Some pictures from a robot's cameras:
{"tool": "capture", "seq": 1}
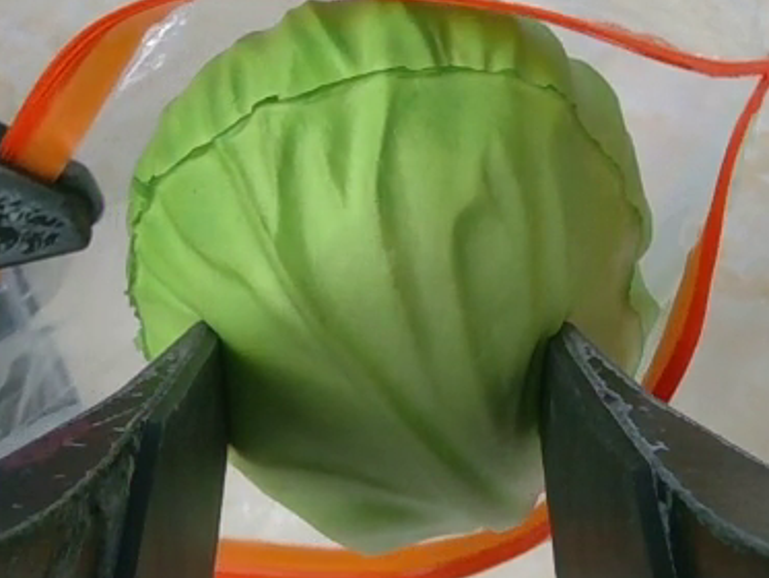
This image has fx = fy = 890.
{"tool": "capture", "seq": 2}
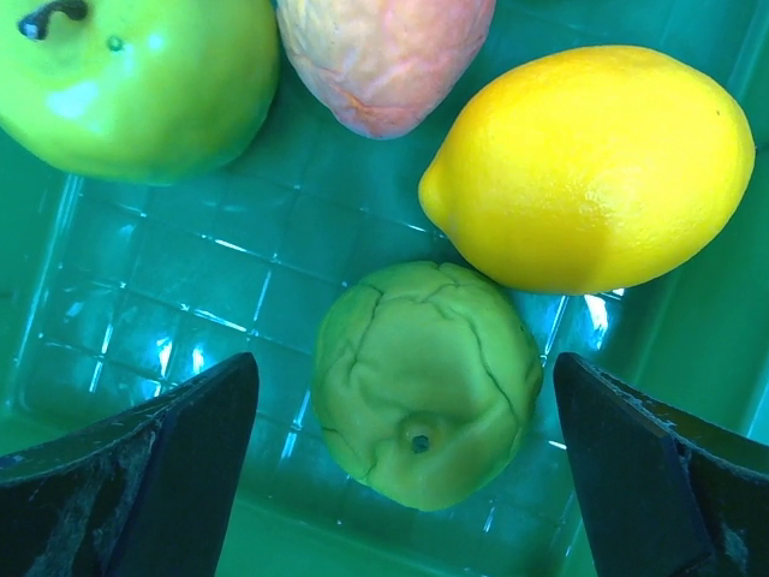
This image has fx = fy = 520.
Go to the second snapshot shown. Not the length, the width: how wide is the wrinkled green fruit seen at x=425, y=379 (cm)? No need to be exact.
6
